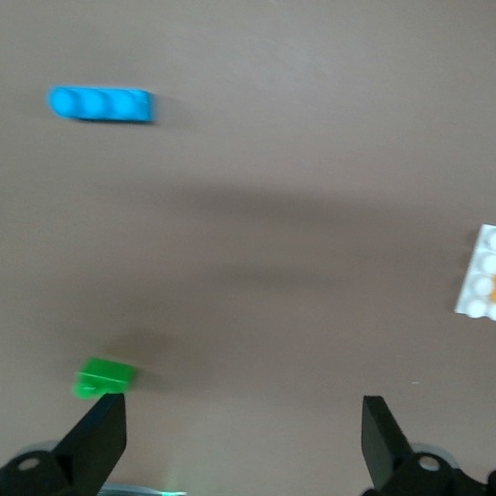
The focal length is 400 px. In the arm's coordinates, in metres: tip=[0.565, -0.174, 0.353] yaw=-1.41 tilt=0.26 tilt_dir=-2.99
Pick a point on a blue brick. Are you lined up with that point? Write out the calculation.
Blue brick: at (71, 102)
Going straight down, the gripper lands at: (262, 202)
Error right in the picture: about -0.199 m
Error up in the picture: about 0.123 m
Picture right, in the arm's axes = (cos(yaw), sin(yaw)) = (cos(-1.41), sin(-1.41)) = (0.160, -0.987)
Picture up, in the arm's axes = (-sin(yaw), cos(yaw)) = (0.987, 0.160)
Move = error right * picture right + error up * picture up = -0.199 * (0.160, -0.987) + 0.123 * (0.987, 0.160) = (0.090, 0.216) m
New position = tip + move = (0.565, -0.174) + (0.090, 0.216) = (0.655, 0.042) m
Distance to move = sqrt(0.090^2 + 0.216^2) = 0.234 m
Lined up (within 0.02 m)? 0.234 >= 0.02, so no
